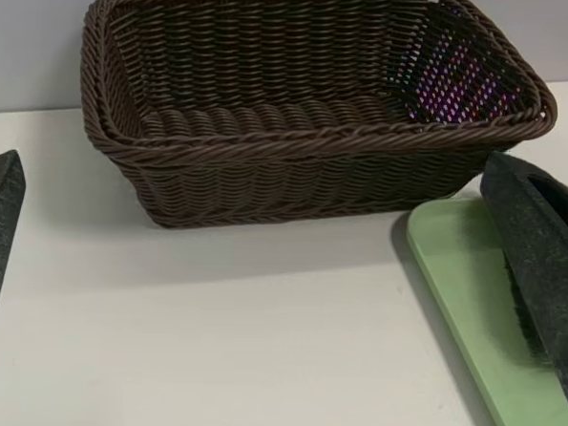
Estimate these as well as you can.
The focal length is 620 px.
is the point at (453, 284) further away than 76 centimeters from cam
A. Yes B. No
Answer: B
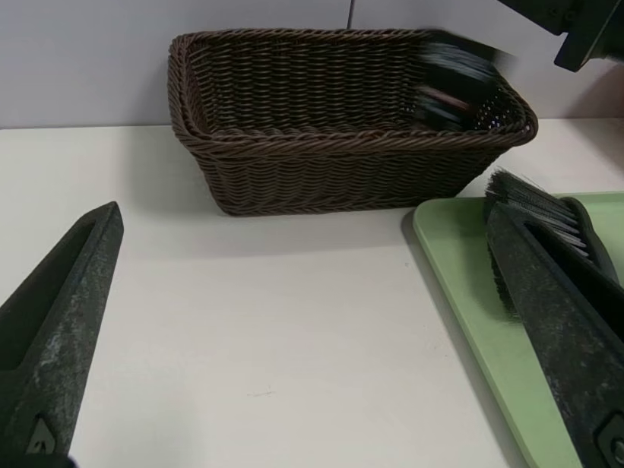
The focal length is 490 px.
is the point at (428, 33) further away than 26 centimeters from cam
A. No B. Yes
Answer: B
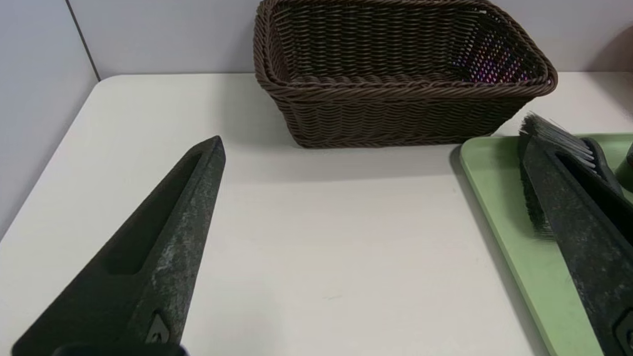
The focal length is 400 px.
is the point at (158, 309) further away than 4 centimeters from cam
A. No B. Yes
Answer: B
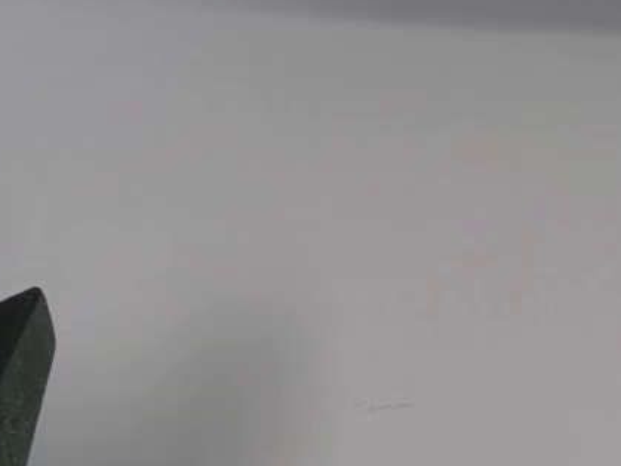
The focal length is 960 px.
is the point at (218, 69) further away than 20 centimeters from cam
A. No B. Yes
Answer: B
